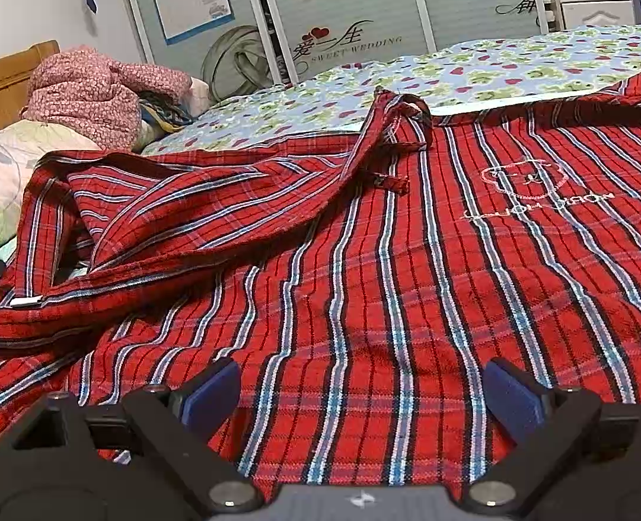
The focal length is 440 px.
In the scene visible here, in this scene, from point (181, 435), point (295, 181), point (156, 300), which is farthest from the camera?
point (295, 181)

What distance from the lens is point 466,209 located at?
22.9 cm

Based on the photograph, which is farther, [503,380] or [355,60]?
[355,60]

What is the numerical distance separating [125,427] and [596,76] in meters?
0.60

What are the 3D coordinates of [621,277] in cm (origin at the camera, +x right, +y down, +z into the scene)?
(11.2, 0.6, 13.8)

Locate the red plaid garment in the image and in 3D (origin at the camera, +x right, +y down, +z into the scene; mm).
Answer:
(423,252), at (47, -4, 196)

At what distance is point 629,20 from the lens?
4.514 feet

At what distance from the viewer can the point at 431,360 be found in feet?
0.47

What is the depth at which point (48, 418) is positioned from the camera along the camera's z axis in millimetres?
71

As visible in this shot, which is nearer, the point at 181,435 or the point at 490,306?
the point at 181,435

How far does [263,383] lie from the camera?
0.528ft

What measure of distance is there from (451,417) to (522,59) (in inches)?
29.25

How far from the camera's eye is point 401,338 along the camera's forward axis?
0.15m

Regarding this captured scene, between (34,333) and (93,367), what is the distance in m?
0.04

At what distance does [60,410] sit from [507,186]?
0.787 feet

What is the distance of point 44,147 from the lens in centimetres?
76.9

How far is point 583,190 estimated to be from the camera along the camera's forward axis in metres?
0.21

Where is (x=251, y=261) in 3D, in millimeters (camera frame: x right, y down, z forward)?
(-38, 0, 240)
